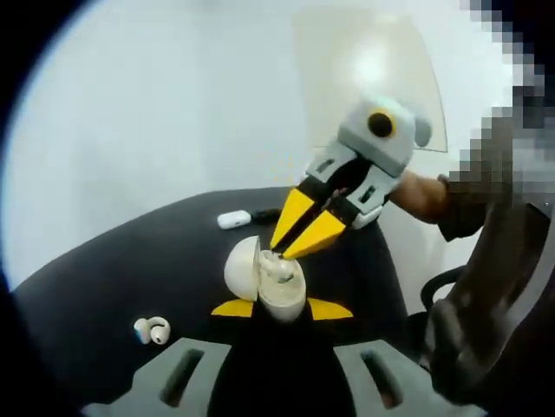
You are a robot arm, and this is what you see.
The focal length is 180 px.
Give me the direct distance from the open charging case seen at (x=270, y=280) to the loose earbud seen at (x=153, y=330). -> 9.3 cm
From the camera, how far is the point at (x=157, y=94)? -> It's 47.0 cm away.
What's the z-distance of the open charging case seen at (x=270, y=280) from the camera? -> Roughly 10.6 cm.
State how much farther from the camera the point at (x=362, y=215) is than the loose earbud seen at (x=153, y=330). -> It's 5.6 cm farther away.
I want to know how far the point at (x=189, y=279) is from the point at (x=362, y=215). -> Looks like 18.0 cm.
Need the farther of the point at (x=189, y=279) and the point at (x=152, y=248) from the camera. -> The more distant is the point at (x=152, y=248).
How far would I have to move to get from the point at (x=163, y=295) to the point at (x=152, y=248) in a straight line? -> Best guess: 14.6 cm.
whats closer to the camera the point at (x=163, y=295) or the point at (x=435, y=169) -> The point at (x=163, y=295), it seems.
